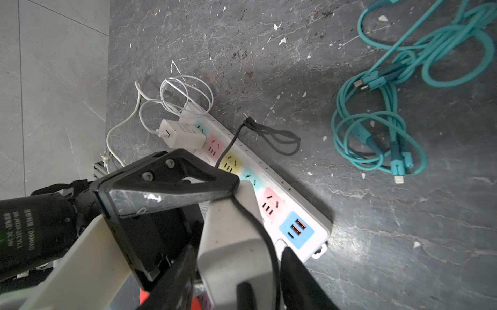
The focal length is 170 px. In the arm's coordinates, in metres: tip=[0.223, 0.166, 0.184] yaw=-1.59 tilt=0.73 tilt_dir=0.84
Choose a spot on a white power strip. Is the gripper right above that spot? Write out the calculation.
White power strip: pixel (295, 228)
Spot straight below the gripper: (235, 253)
Error right in the picture ≈ -0.007 m (as if seen from straight overhead; perspective puts the point's pixel right of the landing spot)
Error up in the picture ≈ -0.042 m (as if seen from straight overhead; perspective puts the point's pixel above the landing spot)
Picture right, in the arm's axes = (cos(yaw), sin(yaw)) = (cos(-1.59), sin(-1.59)) = (-0.019, -1.000)
Picture up, in the arm's axes = (-sin(yaw), cos(yaw)) = (1.000, -0.019)
Move = error right * picture right + error up * picture up = -0.007 * (-0.019, -1.000) + (-0.042) * (1.000, -0.019) = (-0.042, 0.008) m
New position = tip + move = (0.223, 0.166) + (-0.042, 0.008) = (0.181, 0.174) m
Distance to move = sqrt((-0.042)^2 + 0.008^2) = 0.043 m
Lined up (within 0.02 m)? 0.043 >= 0.02, so no
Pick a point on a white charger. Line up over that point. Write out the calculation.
White charger: pixel (183, 134)
Spot straight below the gripper: (235, 253)
Error right in the picture ≈ -0.158 m
Error up in the picture ≈ 0.076 m
Picture right, in the arm's axes = (cos(yaw), sin(yaw)) = (cos(-1.59), sin(-1.59)) = (-0.019, -1.000)
Picture up, in the arm's axes = (-sin(yaw), cos(yaw)) = (1.000, -0.019)
Move = error right * picture right + error up * picture up = -0.158 * (-0.019, -1.000) + 0.076 * (1.000, -0.019) = (0.079, 0.157) m
New position = tip + move = (0.223, 0.166) + (0.079, 0.157) = (0.302, 0.323) m
Distance to move = sqrt(0.079^2 + 0.157^2) = 0.176 m
Lined up before the move (within 0.02 m)? 0.176 >= 0.02, so no
